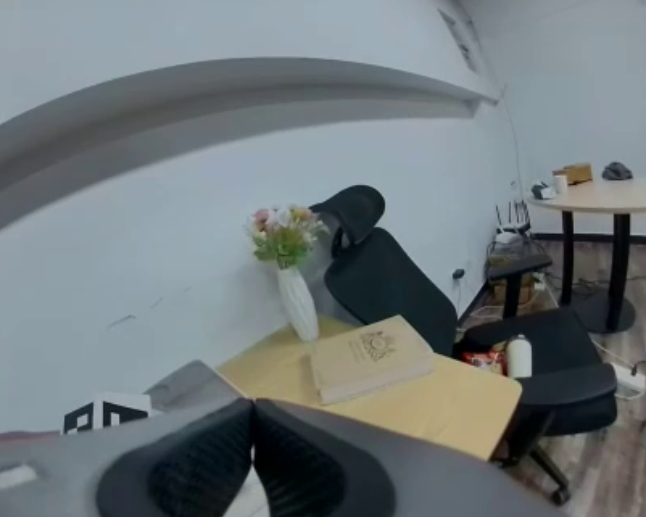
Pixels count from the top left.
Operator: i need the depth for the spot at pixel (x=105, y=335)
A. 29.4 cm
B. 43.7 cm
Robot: B
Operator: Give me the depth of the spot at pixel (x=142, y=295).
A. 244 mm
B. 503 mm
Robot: B
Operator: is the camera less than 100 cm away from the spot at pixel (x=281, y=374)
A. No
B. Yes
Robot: B
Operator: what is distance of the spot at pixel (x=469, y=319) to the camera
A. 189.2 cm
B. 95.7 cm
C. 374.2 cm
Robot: A
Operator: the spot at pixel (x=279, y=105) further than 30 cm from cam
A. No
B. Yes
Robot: B
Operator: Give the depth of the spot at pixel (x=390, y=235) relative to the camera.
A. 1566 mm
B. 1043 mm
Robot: B
